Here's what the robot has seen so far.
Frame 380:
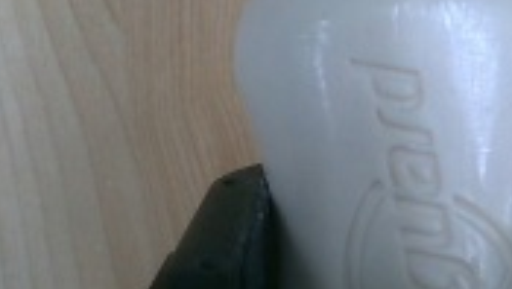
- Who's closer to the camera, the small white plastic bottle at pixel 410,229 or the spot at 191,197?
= small white plastic bottle at pixel 410,229
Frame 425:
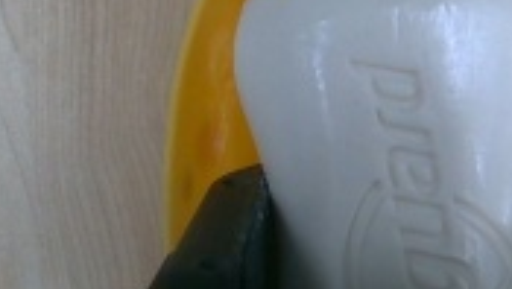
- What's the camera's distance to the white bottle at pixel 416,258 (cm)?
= 7.9
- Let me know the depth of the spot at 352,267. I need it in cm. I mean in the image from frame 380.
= 8.2
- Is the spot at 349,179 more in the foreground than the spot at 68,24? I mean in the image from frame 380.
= Yes
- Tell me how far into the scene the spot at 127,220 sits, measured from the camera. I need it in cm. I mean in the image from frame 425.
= 16.3
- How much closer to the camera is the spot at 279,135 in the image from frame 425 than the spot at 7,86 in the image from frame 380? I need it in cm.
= 11.0
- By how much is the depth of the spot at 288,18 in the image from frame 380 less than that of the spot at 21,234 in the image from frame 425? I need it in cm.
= 8.3
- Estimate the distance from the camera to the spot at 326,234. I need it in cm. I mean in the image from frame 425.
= 8.4
